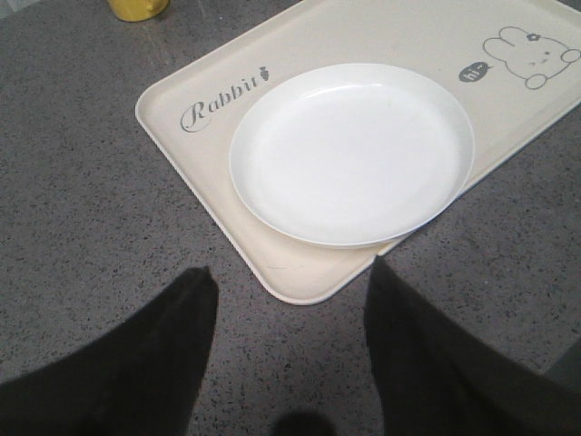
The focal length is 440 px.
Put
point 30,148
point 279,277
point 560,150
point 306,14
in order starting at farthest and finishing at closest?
1. point 306,14
2. point 30,148
3. point 560,150
4. point 279,277

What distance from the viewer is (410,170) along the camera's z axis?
1.127 ft

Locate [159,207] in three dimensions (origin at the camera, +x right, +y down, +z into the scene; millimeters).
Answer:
(-108, 8, 363)

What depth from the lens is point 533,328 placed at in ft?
0.913

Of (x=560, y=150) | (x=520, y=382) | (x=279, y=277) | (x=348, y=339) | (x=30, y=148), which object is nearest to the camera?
(x=520, y=382)

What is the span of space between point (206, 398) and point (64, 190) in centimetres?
22.1

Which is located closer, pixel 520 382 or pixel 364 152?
pixel 520 382

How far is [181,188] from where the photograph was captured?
1.220 feet

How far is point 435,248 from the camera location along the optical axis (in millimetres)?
315

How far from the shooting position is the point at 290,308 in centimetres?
30.3

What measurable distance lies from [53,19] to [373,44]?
0.382 metres

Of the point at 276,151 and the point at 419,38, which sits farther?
the point at 419,38

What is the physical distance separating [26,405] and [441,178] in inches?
12.21

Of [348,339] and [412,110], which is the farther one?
[412,110]

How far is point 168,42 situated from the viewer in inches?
19.03

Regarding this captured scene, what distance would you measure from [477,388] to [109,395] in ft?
0.181

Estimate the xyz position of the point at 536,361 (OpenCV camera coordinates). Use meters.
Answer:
(0.146, 0.097, 0.267)

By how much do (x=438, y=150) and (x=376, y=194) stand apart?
6.2cm

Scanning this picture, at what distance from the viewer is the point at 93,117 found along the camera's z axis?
1.417 ft

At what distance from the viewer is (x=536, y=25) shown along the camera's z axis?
1.383 ft

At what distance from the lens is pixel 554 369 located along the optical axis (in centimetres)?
26.4

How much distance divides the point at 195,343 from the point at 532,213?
0.291 m

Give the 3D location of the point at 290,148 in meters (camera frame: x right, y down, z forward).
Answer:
(0.000, -0.041, 0.371)
